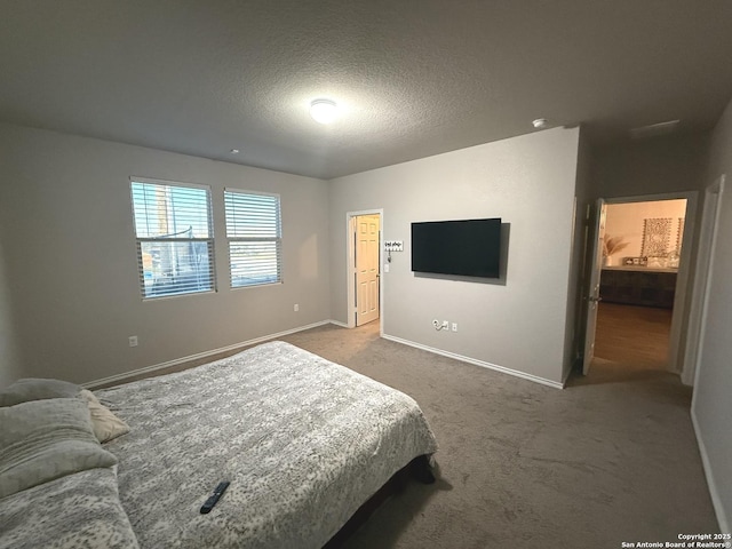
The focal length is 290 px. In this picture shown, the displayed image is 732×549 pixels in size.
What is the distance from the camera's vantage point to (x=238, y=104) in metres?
2.28

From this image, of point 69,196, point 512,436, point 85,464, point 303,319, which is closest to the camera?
point 85,464

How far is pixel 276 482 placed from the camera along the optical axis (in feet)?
4.01

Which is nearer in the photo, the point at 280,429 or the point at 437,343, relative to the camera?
the point at 280,429

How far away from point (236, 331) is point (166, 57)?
3375 mm

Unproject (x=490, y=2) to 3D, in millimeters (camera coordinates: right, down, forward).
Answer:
(568, -1244, 1323)

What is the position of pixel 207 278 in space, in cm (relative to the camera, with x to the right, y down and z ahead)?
(-218, 5, 397)

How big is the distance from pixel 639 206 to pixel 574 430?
666cm

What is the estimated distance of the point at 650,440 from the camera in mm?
2240

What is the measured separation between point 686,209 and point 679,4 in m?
2.90

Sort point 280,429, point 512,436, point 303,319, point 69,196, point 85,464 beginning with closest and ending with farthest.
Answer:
1. point 85,464
2. point 280,429
3. point 512,436
4. point 69,196
5. point 303,319

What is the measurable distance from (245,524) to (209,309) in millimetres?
3391

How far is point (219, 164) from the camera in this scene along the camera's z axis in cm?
391

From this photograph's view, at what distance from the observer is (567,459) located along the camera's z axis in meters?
2.07

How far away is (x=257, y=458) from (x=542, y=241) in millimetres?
3122

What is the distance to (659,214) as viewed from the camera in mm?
6348

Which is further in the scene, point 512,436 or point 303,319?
point 303,319

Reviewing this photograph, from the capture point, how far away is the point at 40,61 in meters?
1.71

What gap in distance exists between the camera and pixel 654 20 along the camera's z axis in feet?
4.60

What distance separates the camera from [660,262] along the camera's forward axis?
6434 millimetres

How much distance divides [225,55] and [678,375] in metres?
5.21

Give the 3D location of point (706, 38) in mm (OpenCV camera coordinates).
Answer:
(1787, -1240, 1518)
